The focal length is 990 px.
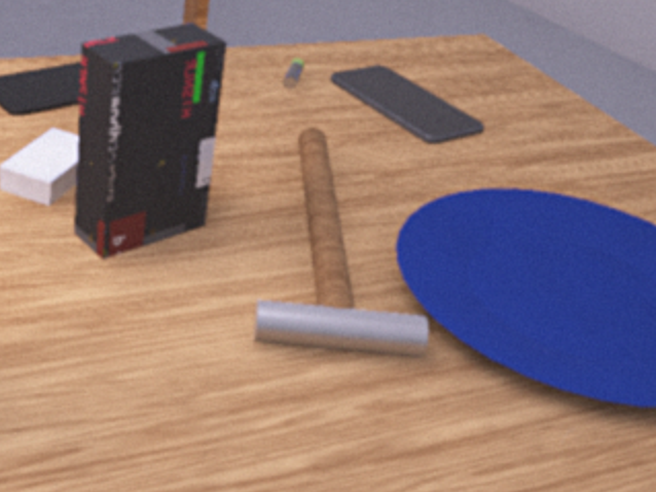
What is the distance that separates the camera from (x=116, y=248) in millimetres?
703

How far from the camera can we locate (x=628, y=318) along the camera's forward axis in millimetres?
745

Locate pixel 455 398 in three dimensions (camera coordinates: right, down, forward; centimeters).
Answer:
(7.8, 9.4, 64.3)

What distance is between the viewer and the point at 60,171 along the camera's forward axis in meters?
0.750

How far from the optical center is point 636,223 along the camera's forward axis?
84.5 centimetres

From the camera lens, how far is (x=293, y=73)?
3.285 ft

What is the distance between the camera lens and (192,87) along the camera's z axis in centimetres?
67.7

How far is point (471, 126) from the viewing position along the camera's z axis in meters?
0.971

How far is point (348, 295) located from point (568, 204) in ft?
0.874

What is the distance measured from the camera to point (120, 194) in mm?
680

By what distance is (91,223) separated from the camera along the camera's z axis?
0.697 m

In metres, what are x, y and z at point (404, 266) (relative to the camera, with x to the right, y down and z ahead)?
(0.054, 0.014, 0.731)

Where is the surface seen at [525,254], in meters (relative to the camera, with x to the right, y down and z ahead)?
(0.151, 0.005, 0.796)
